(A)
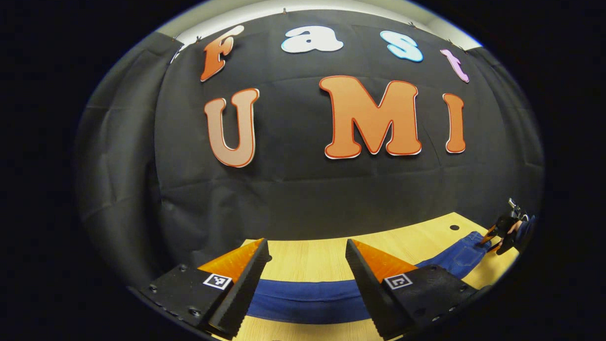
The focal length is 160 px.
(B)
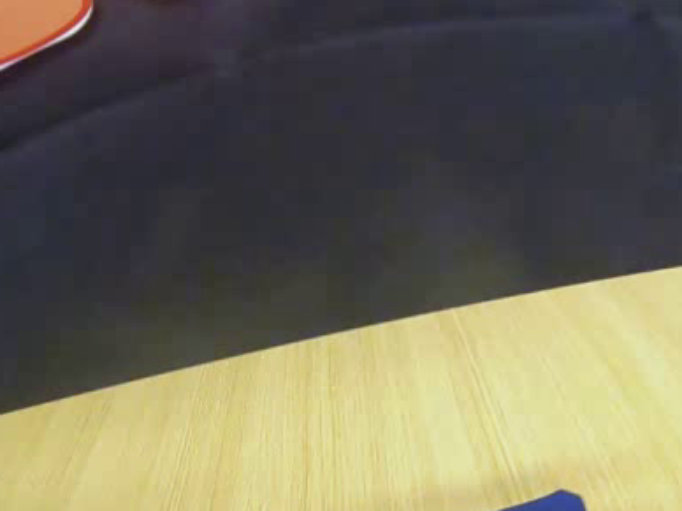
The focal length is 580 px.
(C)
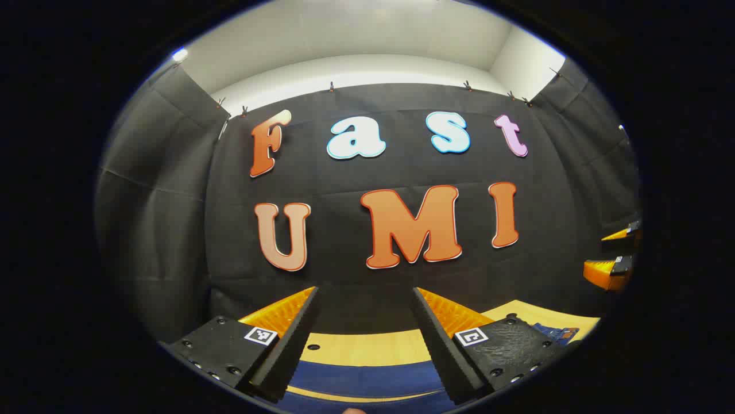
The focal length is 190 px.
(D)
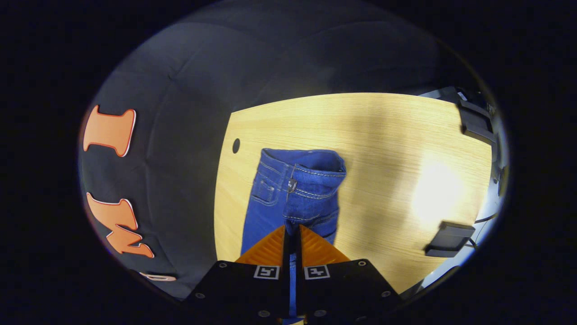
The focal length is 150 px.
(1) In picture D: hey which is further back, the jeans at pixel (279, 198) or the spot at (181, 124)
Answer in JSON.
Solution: {"answer": "spot at (181, 124)"}
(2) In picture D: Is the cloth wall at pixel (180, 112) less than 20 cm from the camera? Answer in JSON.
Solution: {"answer": false}
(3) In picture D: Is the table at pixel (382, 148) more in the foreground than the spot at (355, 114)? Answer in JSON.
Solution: {"answer": true}
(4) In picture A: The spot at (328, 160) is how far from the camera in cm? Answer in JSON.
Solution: {"answer_cm": 54.0}
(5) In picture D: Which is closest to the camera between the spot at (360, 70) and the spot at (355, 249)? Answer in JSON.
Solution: {"answer": "spot at (355, 249)"}
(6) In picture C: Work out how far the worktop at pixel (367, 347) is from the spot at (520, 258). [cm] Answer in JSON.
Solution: {"answer_cm": 93.0}
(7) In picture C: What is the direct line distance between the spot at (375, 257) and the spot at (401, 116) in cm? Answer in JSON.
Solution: {"answer_cm": 76.5}
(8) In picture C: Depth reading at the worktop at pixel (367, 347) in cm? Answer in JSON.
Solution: {"answer_cm": 60.7}
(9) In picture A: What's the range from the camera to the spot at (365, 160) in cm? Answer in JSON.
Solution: {"answer_cm": 53.2}
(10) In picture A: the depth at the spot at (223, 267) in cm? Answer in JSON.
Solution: {"answer_cm": 8.3}
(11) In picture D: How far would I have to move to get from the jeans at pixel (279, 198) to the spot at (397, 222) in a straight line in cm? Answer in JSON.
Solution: {"answer_cm": 21.4}
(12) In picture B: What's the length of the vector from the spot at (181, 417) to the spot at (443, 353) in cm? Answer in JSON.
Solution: {"answer_cm": 26.2}
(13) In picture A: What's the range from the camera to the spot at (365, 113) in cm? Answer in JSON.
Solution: {"answer_cm": 48.4}
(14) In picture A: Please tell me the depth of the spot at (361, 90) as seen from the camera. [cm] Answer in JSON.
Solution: {"answer_cm": 46.6}
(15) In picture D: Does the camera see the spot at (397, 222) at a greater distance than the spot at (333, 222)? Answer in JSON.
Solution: {"answer": false}
